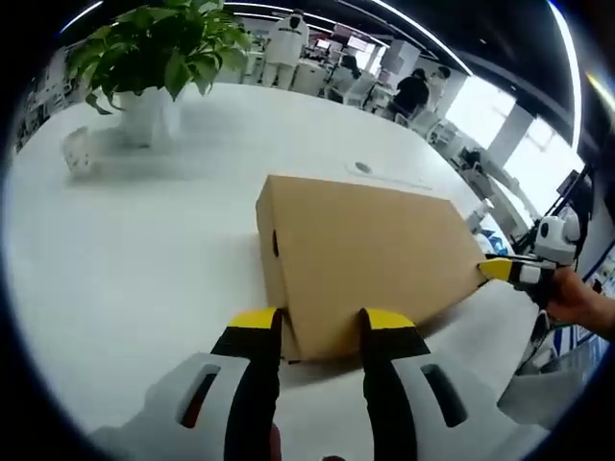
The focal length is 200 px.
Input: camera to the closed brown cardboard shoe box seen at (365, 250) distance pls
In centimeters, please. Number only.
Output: 14.9
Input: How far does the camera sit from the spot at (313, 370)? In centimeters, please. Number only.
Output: 15.8
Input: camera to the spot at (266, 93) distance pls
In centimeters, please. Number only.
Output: 66.0
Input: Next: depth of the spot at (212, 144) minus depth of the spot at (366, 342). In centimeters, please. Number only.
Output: 25.8
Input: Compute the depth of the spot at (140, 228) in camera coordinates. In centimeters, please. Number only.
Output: 18.7
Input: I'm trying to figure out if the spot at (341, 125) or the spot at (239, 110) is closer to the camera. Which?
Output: spot at (239, 110)
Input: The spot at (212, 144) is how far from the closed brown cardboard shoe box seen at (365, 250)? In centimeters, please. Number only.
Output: 35.0
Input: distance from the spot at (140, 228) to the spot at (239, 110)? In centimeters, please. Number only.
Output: 43.3
